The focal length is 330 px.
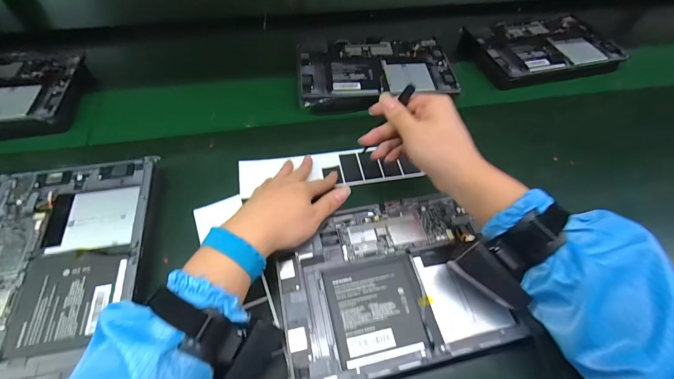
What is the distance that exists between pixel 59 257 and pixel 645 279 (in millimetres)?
516

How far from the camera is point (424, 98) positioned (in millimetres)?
333

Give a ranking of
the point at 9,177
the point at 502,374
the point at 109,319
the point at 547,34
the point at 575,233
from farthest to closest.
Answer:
the point at 547,34
the point at 9,177
the point at 502,374
the point at 575,233
the point at 109,319

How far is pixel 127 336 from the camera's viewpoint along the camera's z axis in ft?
0.745

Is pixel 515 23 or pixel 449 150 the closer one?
pixel 449 150

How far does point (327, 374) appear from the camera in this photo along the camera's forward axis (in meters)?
0.287

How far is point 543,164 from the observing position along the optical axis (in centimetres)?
45.5

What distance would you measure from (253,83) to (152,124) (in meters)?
0.194

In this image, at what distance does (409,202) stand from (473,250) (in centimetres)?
10.4

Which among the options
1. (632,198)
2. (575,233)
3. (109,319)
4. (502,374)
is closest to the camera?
(109,319)

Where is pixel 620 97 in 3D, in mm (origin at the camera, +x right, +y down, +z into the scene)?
(449, -146, 521)

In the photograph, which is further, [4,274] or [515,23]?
[515,23]

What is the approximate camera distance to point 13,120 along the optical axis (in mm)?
462

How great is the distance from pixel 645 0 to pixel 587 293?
1414 mm

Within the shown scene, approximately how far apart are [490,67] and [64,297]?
0.672 metres

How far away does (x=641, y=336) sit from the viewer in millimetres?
233

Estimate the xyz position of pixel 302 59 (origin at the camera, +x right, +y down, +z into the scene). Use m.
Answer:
(-0.058, -0.219, 0.553)

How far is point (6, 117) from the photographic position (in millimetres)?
464

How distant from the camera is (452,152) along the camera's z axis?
299mm

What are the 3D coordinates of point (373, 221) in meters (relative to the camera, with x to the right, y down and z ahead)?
(0.042, 0.036, 0.372)

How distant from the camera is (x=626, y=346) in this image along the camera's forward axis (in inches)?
9.38

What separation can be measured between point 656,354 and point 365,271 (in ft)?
0.728
